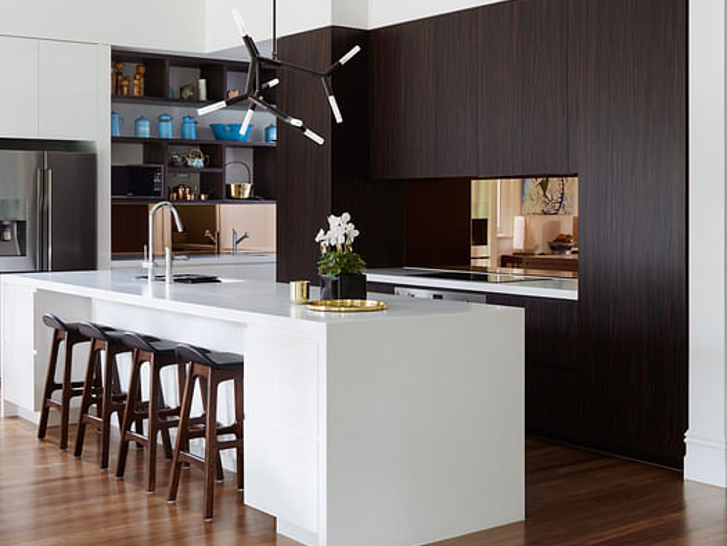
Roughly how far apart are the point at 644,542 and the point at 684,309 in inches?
53.3

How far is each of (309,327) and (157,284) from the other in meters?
1.94

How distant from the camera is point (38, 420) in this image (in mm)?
6037

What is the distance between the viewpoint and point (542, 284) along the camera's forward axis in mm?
5796

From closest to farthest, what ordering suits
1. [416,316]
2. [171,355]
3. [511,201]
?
1. [416,316]
2. [171,355]
3. [511,201]

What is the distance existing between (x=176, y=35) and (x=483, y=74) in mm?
3049

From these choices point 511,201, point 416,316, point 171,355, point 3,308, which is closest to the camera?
point 416,316

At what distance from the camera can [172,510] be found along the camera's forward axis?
4.29 meters

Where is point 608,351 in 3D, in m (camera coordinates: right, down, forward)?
(1.24, 0.40, 5.22)

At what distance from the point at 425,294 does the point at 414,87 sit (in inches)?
55.8

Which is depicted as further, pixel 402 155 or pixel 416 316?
pixel 402 155

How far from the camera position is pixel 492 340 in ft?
13.3

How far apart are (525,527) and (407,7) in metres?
3.75

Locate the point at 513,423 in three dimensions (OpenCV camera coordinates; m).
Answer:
(0.60, 0.61, 4.15)

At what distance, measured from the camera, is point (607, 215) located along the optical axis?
520 centimetres

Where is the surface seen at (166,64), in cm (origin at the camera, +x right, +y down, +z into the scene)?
(-163, -172, 845)

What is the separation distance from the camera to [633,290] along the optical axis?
5.09m

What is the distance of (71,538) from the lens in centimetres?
389

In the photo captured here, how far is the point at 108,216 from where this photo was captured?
784 centimetres

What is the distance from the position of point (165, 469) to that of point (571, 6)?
10.6ft

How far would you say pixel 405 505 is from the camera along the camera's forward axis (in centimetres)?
384

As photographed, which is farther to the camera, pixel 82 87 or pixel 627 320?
pixel 82 87

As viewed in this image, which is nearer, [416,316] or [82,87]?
[416,316]
